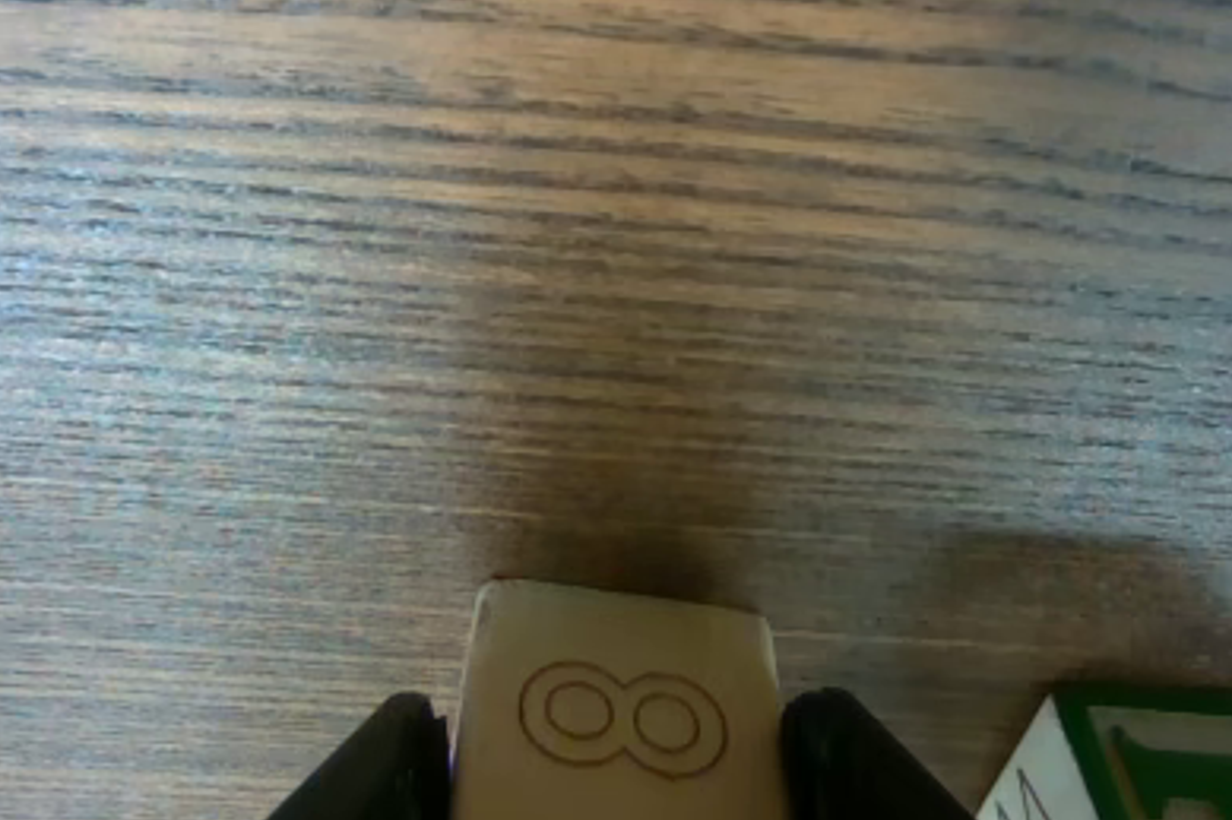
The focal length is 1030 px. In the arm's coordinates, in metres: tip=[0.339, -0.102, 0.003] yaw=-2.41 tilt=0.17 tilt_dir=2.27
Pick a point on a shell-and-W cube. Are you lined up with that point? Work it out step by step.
Shell-and-W cube: at (1176, 808)
Where the gripper would land: (620, 622)
Offset right in the image ≈ 0.055 m
Offset up in the image ≈ -0.010 m
Image right, in the arm's axes = (cos(yaw), sin(yaw)) = (cos(-2.41), sin(-2.41)) = (-0.744, -0.668)
Image up, in the arm's axes = (-sin(yaw), cos(yaw)) = (0.668, -0.744)
Move = offset right × image right + offset up × image up = 0.055 × (-0.744, -0.668) + (-0.010) × (0.668, -0.744) = (-0.048, -0.029) m
Goal = tip + move = (0.339, -0.102) + (-0.048, -0.029) = (0.291, -0.131) m
Length of the move = √((-0.048)² + (-0.029)²) = 0.056 m
Lined up (within 0.02 m)? 0.056 ≥ 0.02, so no
